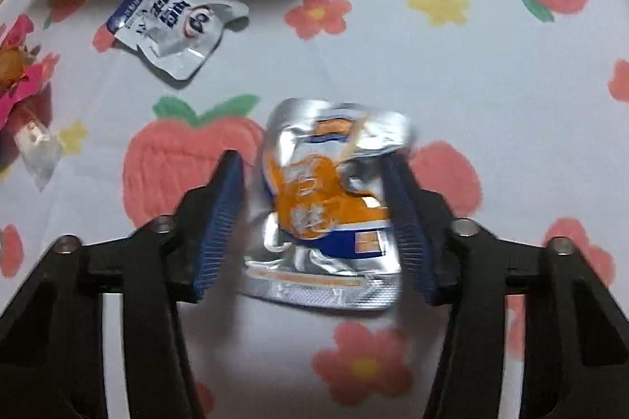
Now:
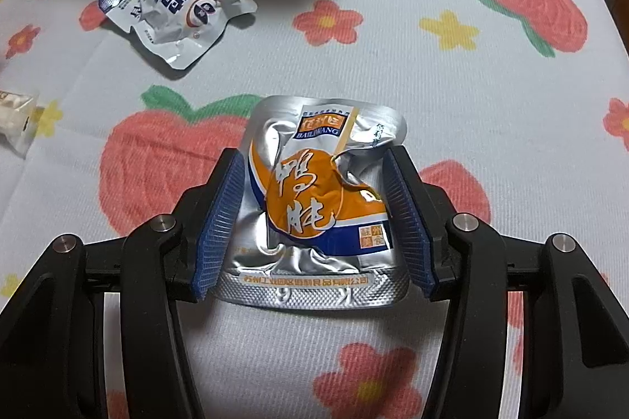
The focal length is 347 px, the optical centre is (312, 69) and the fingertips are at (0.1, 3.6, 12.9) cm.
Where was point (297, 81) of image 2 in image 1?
[290, 77]
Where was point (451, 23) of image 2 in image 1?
out of view
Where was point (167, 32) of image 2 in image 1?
[169, 45]
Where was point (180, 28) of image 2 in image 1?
[180, 41]
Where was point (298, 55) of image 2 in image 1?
[290, 51]
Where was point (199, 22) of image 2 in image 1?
[195, 32]
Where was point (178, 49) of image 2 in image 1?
[180, 60]
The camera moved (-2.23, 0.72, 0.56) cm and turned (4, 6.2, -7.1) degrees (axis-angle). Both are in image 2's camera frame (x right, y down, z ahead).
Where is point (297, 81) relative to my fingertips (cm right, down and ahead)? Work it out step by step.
Match in image 1: (290, 77)
Lens distortion: small
With the camera's turn undone = (290, 77) rotated by (-4, -6.2, 7.1) degrees = (249, 96)
Parallax in x = 249 − 297 = -48 px
Pixels from centre = 249 − 312 = -63 px
Depth = (focal length × move right − pixels from centre × move ahead) ÷ parallax = (347 × (-2.23) − (-63) × 0.56) ÷ (-48) = (-773.81 − (-35.28)) ÷ (-48) = -738.53 ÷ (-48) = 15.4 cm
Right of the camera = (x − centre x) × depth ÷ focal length = (297 − 312) × 15.4 ÷ 347 = -0.7 cm
Down from the camera = (y − centre y) × depth ÷ focal length = (81 − 69) × 15.4 ÷ 347 = 0.5 cm
Offset = (right, down, depth) − fingertips = (-0.7, 0.5, 15.4) − (0.1, 3.6, 12.9) = (-0.8, -3.1, 2.5) cm
Between the fingers? no
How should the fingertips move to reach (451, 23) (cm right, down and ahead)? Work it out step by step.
Match in image 1: out of view, so can't triangulate
Estimated depth ≈ 17.7 cm
Right of the camera ≈ 7.6 cm
Down from the camera ≈ -2.5 cm
Offset = (right, down, depth) − fingertips = (7.6, -2.5, 17.7) − (0.1, 3.6, 12.9) = (7.5, -6.1, 4.8) cm
Between the fingers? no
